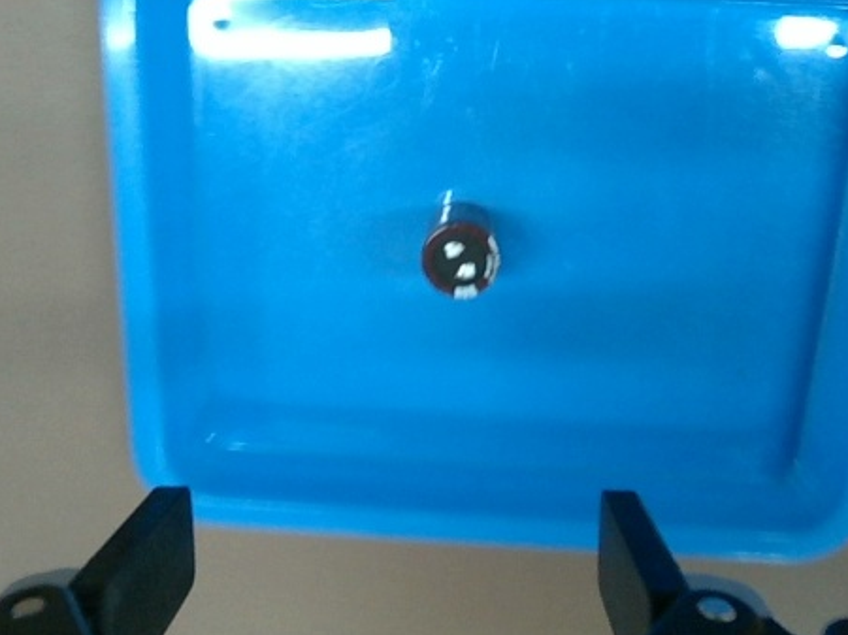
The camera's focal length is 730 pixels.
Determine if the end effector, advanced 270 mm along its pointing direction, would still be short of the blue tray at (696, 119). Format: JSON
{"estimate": false}

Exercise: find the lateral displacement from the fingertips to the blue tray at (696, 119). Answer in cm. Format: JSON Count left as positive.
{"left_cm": -11.9}

